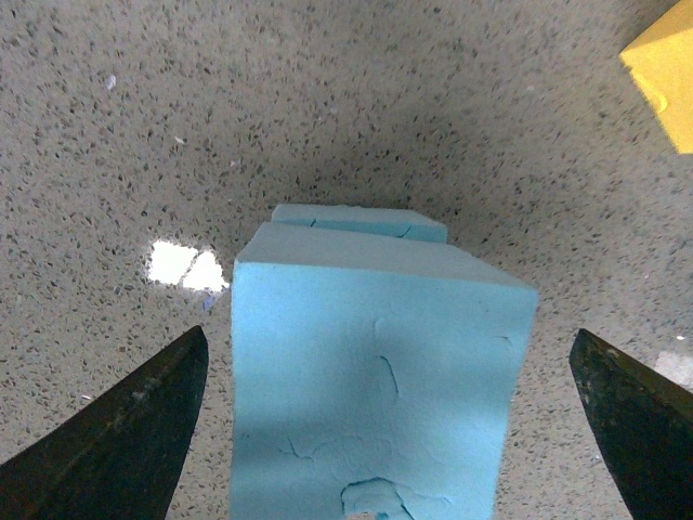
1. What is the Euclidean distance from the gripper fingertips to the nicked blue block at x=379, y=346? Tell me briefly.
It measures 1.8 cm.
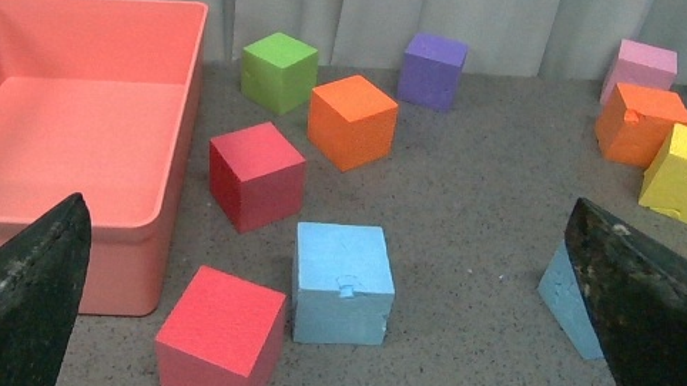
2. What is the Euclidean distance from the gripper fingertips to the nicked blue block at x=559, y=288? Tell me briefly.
It measures 38.5 cm.
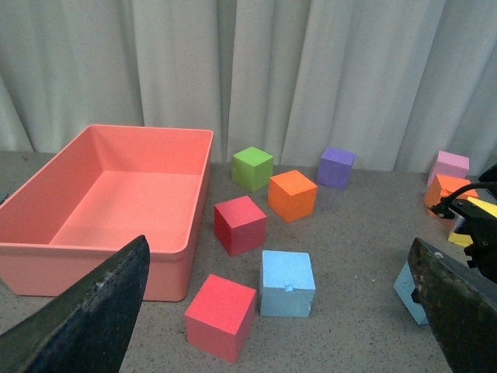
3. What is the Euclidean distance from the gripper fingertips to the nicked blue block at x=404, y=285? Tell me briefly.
It measures 38.3 cm.
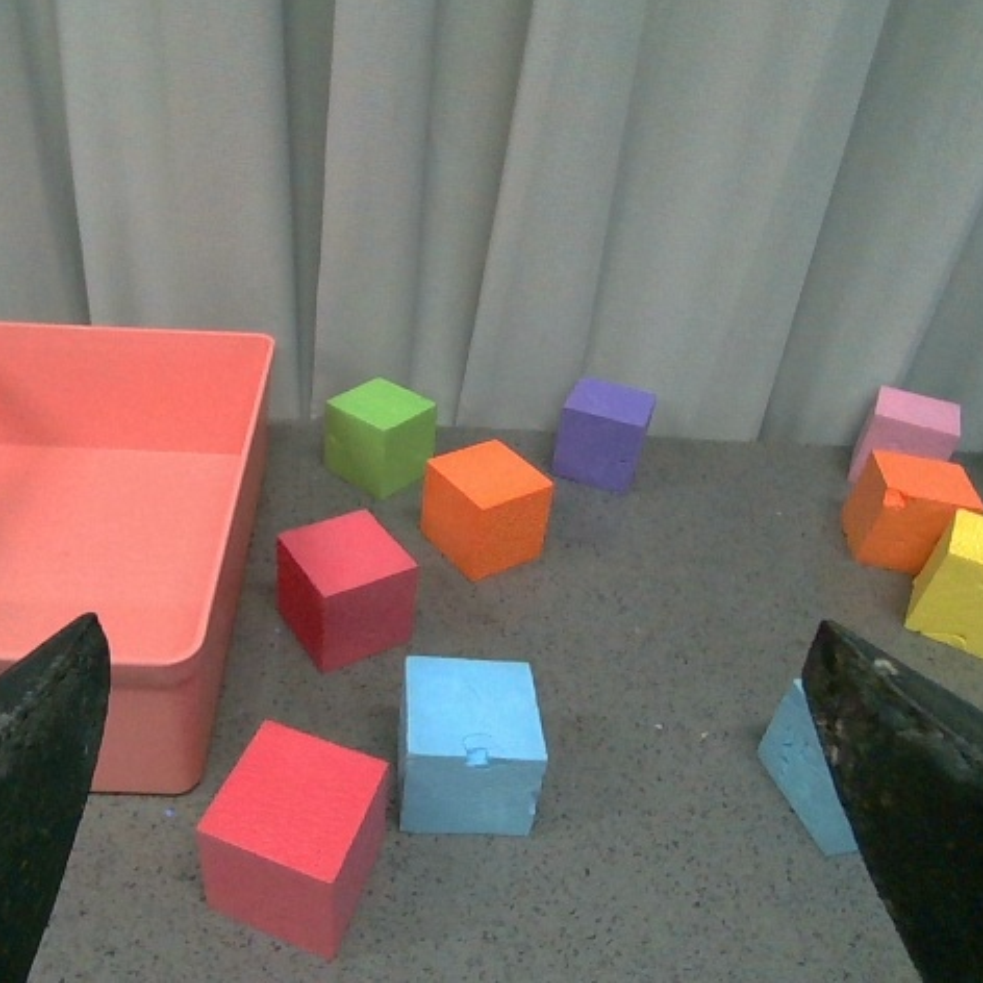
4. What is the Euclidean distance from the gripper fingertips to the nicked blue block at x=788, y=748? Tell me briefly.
It measures 38.4 cm.
